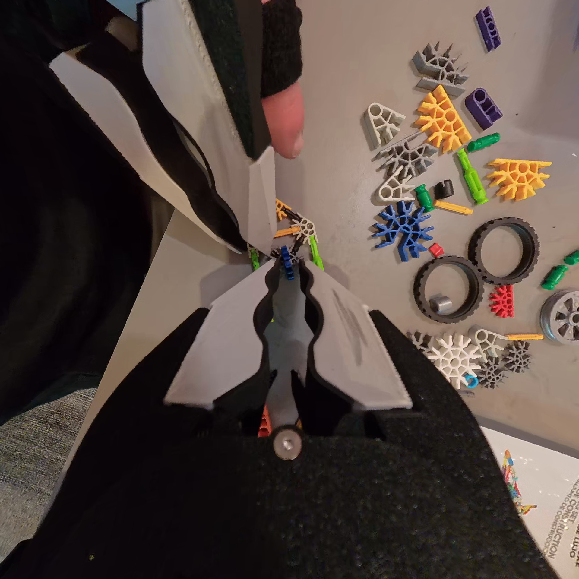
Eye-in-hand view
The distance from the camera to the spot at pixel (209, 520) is 4 cm.
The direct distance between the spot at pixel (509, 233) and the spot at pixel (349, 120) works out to 13 cm.
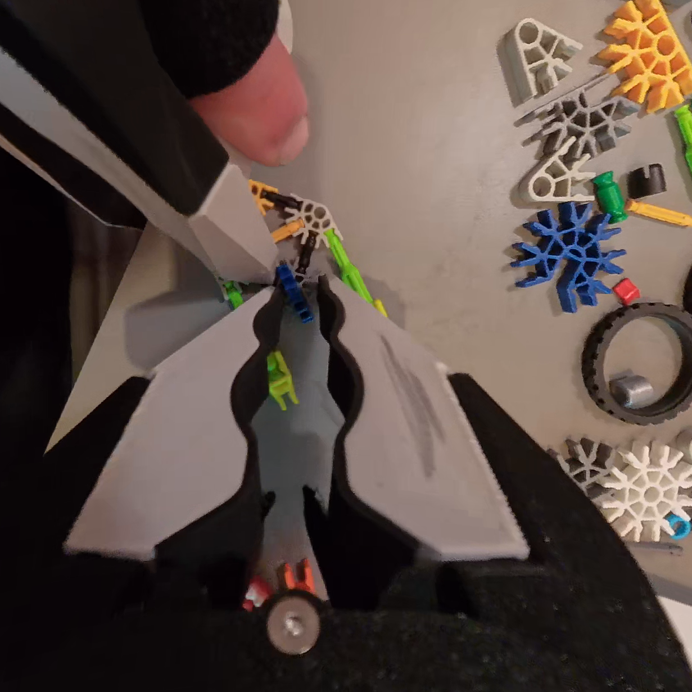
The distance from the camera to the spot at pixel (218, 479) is 7 cm.
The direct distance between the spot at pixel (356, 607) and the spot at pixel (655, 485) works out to 12 cm.
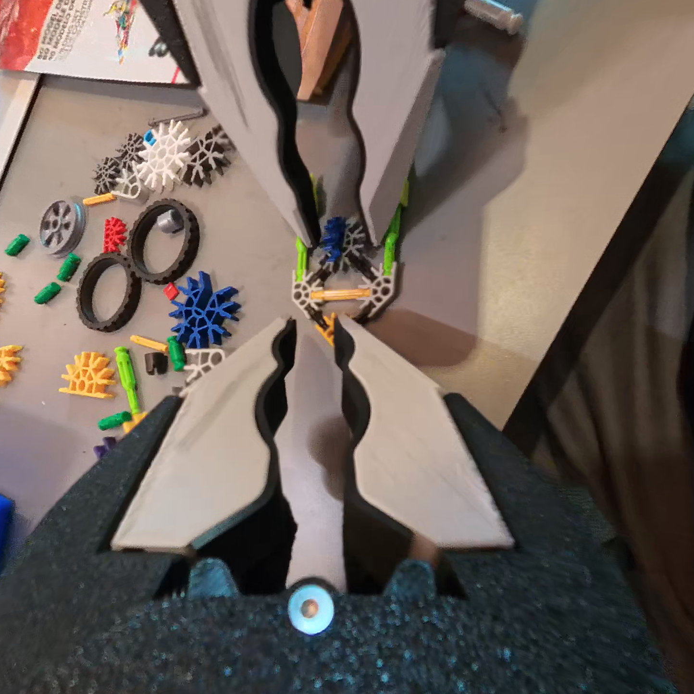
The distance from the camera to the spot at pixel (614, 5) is 14 cm.
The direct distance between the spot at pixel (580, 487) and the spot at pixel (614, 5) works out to 22 cm.
